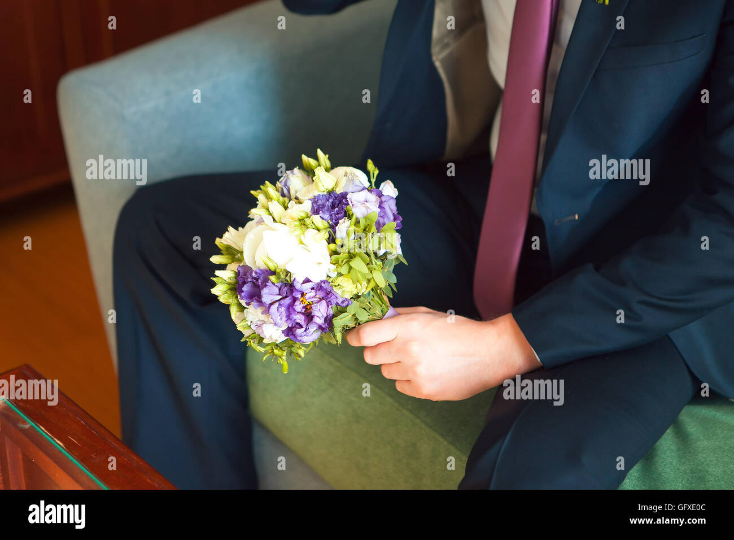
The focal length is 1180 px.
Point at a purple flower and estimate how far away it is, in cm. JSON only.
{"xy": [302, 308], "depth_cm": 94.0}
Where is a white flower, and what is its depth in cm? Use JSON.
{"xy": [288, 249], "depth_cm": 92.1}
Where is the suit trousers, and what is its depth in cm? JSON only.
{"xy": [439, 275], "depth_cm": 120.7}
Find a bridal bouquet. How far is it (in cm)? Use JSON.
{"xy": [310, 259], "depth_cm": 92.5}
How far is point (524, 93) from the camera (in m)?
1.09
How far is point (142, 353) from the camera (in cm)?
128.3
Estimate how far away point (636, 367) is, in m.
1.03
